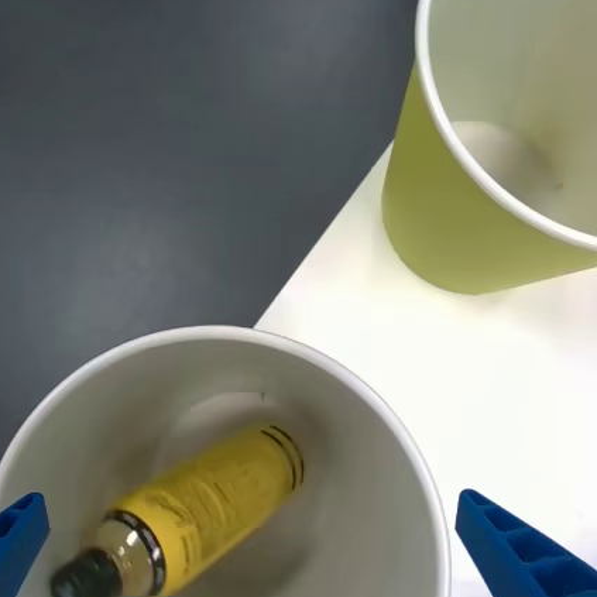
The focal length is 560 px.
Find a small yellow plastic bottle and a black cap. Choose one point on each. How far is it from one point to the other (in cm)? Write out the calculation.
Small yellow plastic bottle: at (167, 534), depth ≈ 31.3 cm
Black cap: at (92, 580), depth ≈ 29.3 cm
Gap across the image ≈ 4.1 cm
Depth gap = 31.3 - 29.3 = 2.0 cm
Total distance = √(gap across the image² + depth gap²) = √(4.1² + 2.0²) = 4.6 cm
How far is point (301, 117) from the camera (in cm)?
130.1
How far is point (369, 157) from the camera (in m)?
1.279
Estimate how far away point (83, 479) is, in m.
0.338
